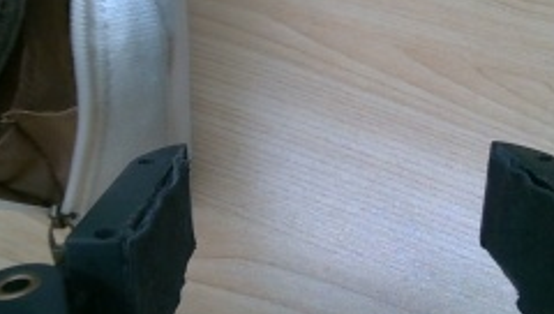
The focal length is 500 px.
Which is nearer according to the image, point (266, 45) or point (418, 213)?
point (418, 213)

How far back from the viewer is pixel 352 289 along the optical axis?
15.8 centimetres

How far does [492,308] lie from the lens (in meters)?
0.15

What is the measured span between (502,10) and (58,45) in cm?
18.7

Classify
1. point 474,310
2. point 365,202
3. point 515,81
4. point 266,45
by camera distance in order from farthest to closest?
point 266,45 → point 515,81 → point 365,202 → point 474,310

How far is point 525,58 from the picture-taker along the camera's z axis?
0.20 m

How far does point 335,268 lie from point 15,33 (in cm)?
12.6

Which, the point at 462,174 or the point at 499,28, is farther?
the point at 499,28

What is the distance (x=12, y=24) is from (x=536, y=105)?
18.7 cm

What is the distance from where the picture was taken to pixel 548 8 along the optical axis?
0.708 feet

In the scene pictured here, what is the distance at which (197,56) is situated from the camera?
0.21 metres

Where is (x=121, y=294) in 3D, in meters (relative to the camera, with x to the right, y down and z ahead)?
(-0.020, 0.018, 0.068)

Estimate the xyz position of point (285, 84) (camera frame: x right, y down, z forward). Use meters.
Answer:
(0.003, -0.030, 0.203)

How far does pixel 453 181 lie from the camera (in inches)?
6.89

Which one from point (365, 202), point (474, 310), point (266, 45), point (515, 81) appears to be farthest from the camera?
point (266, 45)

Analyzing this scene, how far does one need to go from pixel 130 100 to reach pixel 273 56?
0.359ft

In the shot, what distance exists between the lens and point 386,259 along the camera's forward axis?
0.16 meters

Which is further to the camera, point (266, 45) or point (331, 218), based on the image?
point (266, 45)

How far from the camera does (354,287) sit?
15.8 cm

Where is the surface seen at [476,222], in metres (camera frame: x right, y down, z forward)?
(0.067, 0.022, 0.166)

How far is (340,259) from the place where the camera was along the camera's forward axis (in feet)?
0.54

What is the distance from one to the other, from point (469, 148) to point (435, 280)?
0.05 metres

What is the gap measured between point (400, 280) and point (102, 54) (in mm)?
111
